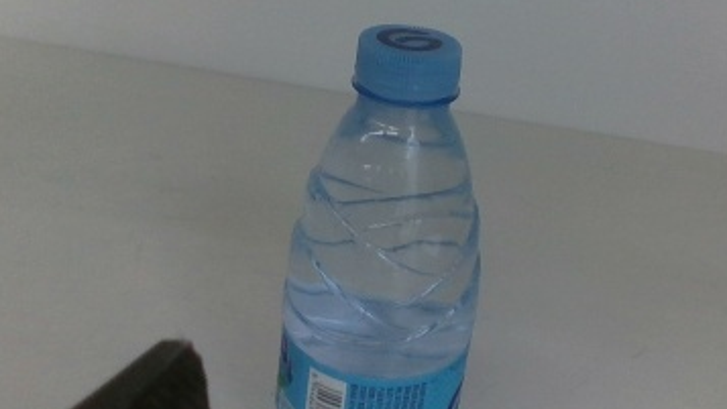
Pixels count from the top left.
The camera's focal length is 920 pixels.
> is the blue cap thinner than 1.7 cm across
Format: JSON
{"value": false}
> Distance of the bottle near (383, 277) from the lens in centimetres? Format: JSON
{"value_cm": 27.7}
